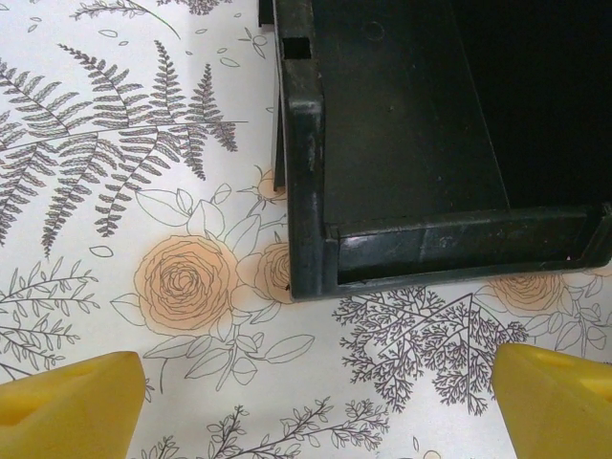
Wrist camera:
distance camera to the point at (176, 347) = 14.1 cm
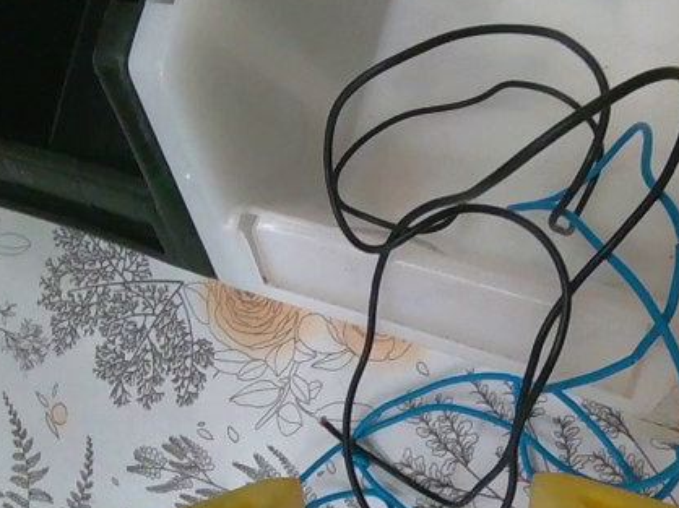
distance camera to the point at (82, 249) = 23.7 cm
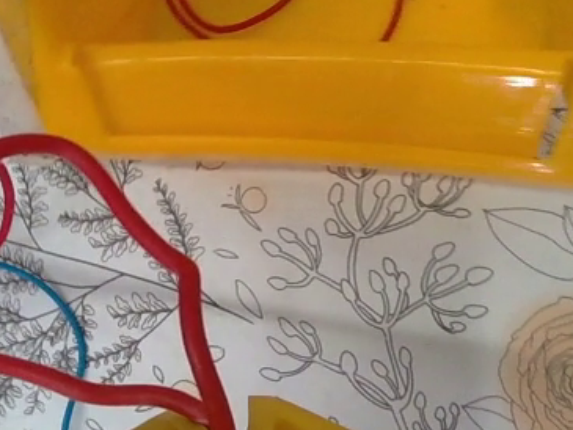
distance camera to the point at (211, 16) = 16.1 cm
